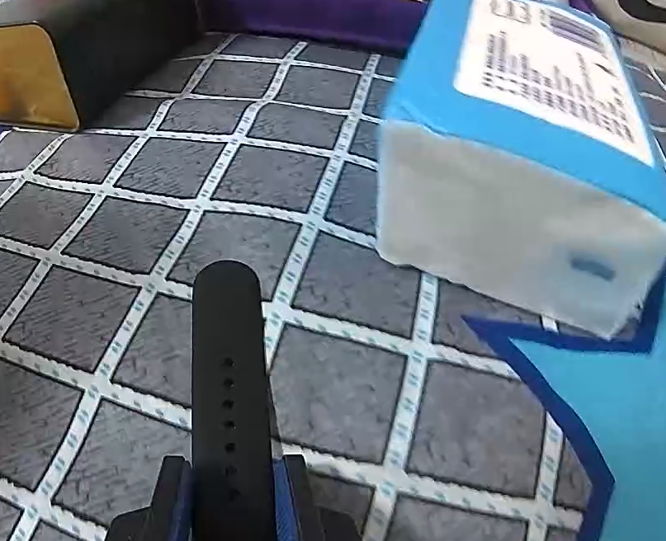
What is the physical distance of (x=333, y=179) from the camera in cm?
19.2

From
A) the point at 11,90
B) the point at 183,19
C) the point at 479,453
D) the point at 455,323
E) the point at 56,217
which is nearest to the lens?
the point at 479,453

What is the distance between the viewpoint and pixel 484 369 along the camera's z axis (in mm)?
141

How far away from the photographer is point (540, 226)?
0.437 ft

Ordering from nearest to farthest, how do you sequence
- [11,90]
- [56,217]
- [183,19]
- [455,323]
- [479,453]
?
[479,453]
[455,323]
[56,217]
[11,90]
[183,19]

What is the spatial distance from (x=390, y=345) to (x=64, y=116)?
7.22 inches

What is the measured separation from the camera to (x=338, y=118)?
0.222 metres

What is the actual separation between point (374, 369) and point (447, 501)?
4.2 cm

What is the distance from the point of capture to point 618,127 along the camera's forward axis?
0.445ft

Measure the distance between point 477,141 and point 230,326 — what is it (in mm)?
85

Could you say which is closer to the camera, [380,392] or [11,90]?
[380,392]

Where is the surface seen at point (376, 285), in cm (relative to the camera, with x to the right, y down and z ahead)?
(1.4, 0.5, 15.9)

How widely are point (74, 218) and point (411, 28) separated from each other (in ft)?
0.643

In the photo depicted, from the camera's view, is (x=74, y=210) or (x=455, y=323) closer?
(x=455, y=323)

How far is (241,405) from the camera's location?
0.418 feet

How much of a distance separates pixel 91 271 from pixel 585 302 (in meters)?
0.161

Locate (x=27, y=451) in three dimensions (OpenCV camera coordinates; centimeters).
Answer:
(-8.4, 4.9, 11.5)

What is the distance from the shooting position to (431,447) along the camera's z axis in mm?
125

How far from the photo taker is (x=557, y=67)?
0.155m

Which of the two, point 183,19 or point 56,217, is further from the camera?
point 183,19

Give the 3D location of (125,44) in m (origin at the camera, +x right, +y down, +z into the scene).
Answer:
(-0.096, -0.115, 0.219)

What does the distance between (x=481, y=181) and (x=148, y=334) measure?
0.104 metres

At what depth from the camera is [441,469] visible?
0.121 meters
